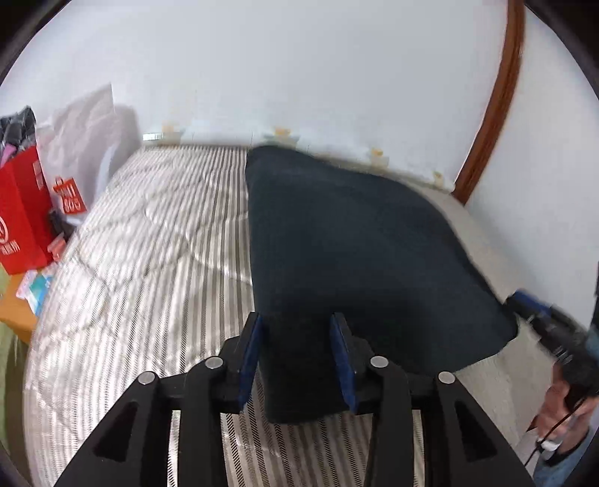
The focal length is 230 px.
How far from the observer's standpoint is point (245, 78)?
359 mm

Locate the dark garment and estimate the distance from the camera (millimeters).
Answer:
(356, 247), 179 millimeters

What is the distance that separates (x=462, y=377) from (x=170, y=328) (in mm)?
302

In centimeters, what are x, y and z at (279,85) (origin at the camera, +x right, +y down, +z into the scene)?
(-3.5, -35.5, 38.3)

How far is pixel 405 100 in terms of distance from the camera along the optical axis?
0.420 meters

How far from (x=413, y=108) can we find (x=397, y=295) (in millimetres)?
533

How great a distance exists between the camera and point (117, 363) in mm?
133

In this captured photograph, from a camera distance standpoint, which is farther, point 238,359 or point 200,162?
point 200,162

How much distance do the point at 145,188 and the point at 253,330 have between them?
1.024 ft

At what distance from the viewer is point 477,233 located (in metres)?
0.454

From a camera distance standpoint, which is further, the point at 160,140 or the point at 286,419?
the point at 160,140

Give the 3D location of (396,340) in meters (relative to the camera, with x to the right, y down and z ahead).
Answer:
(0.067, 0.056, 0.137)

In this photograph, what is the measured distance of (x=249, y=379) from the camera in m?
0.077

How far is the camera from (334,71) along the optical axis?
36.9 centimetres

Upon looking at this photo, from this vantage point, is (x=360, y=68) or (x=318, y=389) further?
(x=360, y=68)

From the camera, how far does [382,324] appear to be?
0.140 m

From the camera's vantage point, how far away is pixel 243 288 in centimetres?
20.8

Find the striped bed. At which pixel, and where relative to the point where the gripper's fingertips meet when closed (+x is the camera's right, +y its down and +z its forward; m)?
(142, 270), offset (-0.157, -0.021, 0.069)

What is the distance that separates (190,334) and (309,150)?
1.438 feet
